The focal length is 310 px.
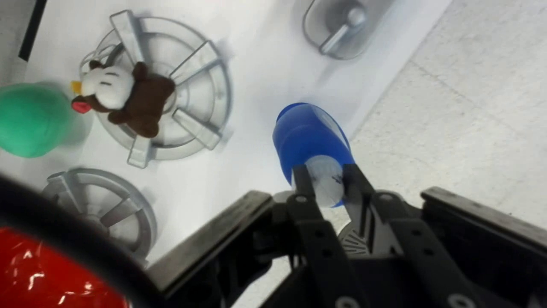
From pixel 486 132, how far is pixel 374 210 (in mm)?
780

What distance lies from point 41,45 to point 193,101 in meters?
0.151

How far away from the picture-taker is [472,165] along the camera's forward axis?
771 mm

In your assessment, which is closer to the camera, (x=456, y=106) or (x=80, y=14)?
(x=80, y=14)

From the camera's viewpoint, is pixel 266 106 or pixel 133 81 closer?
pixel 133 81

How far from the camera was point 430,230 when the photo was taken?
9.9 centimetres

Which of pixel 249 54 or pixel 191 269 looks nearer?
pixel 191 269

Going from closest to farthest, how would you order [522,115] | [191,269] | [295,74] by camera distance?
[191,269] → [295,74] → [522,115]

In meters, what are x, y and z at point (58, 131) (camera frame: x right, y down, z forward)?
(-0.200, -0.022, 0.290)

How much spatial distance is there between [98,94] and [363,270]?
24.5 centimetres

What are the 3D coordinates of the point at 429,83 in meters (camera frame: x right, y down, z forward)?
(0.352, -0.163, 0.714)

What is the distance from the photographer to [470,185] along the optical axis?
31.08 inches

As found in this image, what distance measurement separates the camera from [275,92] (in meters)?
0.295

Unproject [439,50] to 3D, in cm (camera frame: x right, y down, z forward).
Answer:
(36.2, -23.1, 69.1)

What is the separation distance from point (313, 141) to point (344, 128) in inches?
4.82

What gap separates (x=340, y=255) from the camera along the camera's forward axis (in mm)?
88

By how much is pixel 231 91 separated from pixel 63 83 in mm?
164

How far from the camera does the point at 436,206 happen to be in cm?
11.8

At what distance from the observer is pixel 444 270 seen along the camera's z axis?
0.080 metres

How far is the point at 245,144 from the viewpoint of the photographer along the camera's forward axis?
31.4cm

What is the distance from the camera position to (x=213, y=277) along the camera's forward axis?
0.288 feet

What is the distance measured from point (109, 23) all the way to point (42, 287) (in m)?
0.291

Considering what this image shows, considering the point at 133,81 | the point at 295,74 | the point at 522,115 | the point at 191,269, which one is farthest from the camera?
the point at 522,115
